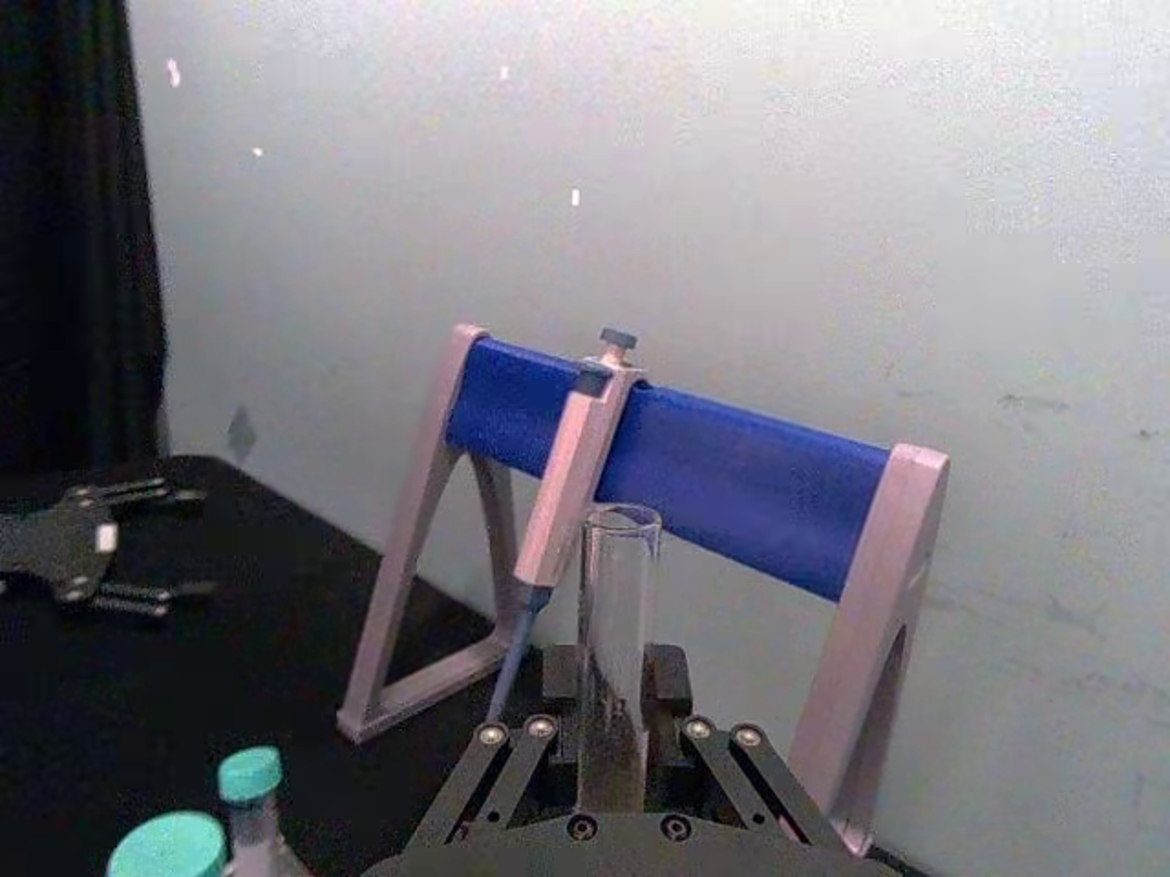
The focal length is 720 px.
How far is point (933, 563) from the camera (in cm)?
40.1
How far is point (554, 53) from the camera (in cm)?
50.3
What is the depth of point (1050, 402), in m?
0.354
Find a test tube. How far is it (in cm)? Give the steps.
Pixel: (618, 538)
Edge pixels: (579, 656), (645, 660)
Span in pixels = sqrt((645 - 579)^2 + (660 - 656)^2) = 66 px
True span: about 1.3 cm
Depth = focal length * true span / span in pixels = 720 * 1.3 / 66 = 14.2 cm
